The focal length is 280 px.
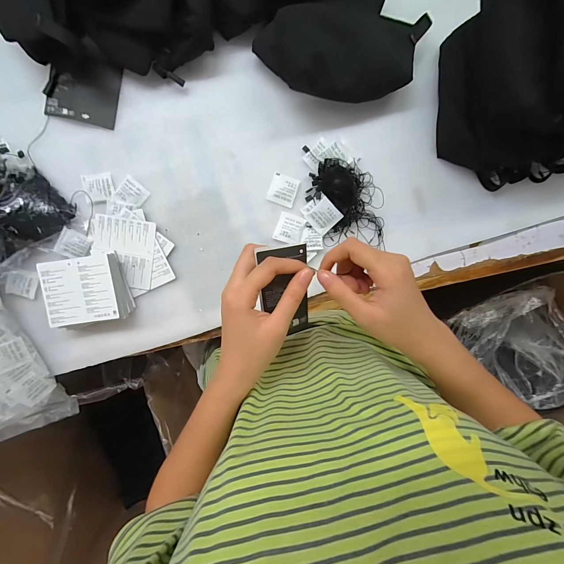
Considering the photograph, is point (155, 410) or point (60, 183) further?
point (155, 410)

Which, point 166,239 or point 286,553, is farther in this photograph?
point 166,239

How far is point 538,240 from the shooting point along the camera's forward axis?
1.401 ft

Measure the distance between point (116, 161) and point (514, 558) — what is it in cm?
55.3

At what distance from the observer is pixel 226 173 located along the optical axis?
411 millimetres

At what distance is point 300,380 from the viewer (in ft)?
0.95

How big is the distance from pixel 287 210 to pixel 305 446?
307 mm

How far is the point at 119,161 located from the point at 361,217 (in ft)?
1.20

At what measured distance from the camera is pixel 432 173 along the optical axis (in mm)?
413

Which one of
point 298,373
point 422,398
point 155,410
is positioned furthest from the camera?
point 155,410

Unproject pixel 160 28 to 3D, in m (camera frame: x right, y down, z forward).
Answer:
(-0.154, -0.323, 0.353)

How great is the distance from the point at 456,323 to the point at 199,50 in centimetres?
79.0

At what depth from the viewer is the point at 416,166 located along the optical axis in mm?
412

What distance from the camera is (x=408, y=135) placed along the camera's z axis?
0.41 metres

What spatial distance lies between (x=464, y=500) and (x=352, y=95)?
0.43 metres

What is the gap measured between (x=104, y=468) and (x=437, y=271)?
1.18 metres

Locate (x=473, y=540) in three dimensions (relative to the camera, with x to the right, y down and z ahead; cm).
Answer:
(10.6, 14.4, 15.4)

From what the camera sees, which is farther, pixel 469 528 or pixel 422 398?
pixel 422 398

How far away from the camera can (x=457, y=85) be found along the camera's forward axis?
1.196 ft

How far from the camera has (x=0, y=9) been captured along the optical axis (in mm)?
345

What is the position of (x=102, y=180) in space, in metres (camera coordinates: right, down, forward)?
(-0.263, -0.149, 0.407)

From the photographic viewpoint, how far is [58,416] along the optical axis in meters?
0.44

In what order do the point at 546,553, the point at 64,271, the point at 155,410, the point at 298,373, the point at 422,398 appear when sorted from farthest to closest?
the point at 155,410
the point at 64,271
the point at 298,373
the point at 422,398
the point at 546,553
